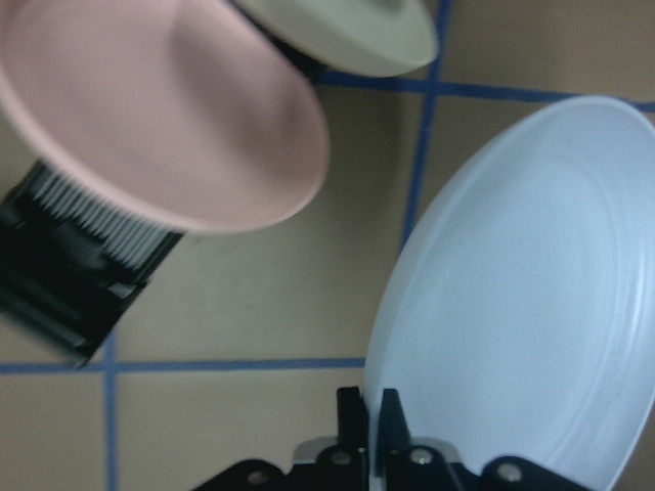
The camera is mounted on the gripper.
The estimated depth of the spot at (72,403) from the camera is 388 millimetres.
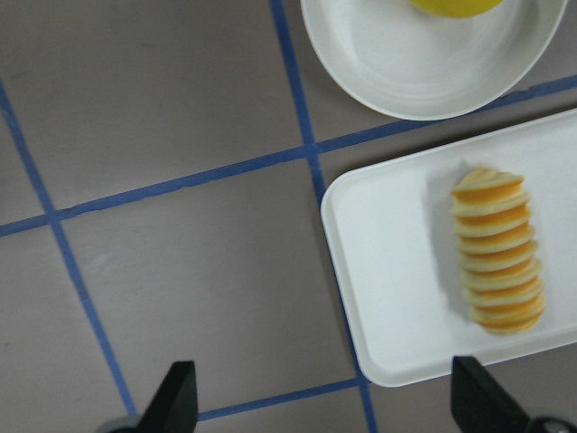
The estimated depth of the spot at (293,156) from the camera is 366 millimetres.
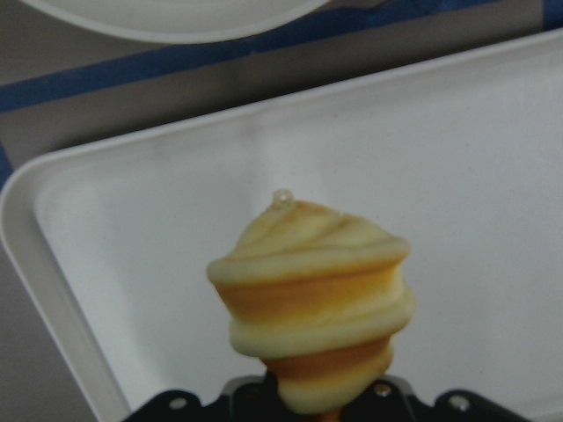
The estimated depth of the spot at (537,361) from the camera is 225 millimetres.
